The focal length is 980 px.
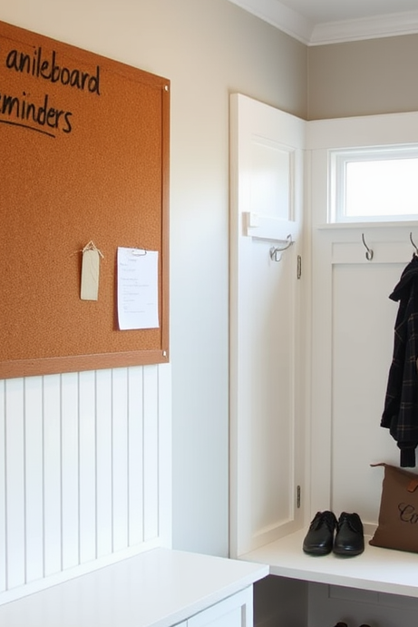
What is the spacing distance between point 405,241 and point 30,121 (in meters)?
1.75

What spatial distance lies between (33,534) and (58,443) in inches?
10.0

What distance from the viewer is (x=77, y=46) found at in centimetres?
277

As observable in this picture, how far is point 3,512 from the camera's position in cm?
250

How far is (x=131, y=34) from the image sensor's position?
3009mm

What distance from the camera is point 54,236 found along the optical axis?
8.71 ft

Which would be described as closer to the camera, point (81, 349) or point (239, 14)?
point (81, 349)

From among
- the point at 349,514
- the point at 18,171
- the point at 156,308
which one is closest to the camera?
the point at 18,171

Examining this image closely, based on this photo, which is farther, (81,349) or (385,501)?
(385,501)

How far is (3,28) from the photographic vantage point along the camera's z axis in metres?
2.48

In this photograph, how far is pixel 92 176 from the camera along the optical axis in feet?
9.13

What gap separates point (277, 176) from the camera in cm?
379

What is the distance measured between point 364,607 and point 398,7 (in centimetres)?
237

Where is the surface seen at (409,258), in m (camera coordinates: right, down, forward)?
(0.78, -0.21, 3.80)

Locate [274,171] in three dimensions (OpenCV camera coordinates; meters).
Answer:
(0.25, -0.54, 3.76)

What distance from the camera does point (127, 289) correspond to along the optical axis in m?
2.93

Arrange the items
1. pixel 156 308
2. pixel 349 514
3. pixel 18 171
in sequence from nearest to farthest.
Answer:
pixel 18 171, pixel 156 308, pixel 349 514

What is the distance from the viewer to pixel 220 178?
345cm

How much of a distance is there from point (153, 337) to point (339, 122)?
55.4 inches

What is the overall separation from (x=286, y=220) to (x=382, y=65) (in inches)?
29.1

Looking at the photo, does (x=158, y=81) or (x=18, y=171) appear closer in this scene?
(x=18, y=171)

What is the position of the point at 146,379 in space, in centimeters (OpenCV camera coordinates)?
(-19, 21, 306)

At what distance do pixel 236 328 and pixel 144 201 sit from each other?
70 cm
